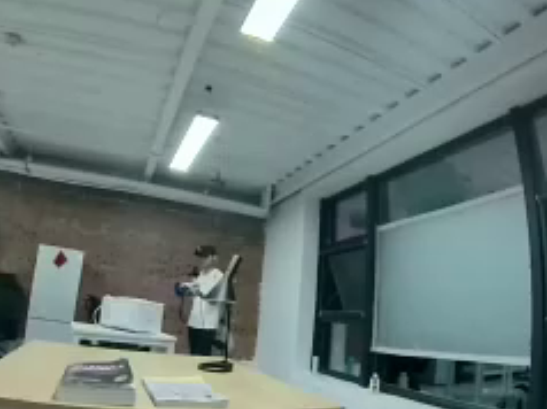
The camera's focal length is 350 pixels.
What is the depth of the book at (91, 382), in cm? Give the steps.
Physical size ≈ 16.5 cm
Endpoints: (60, 382), (132, 382)
Apparent size = 132 - 60 = 72 px
Depth = focal length * physical size / apparent size = 350 * 16.5 / 72 = 80.2 cm
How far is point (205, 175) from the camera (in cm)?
488.1
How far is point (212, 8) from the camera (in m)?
1.83
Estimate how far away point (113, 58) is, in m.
2.56
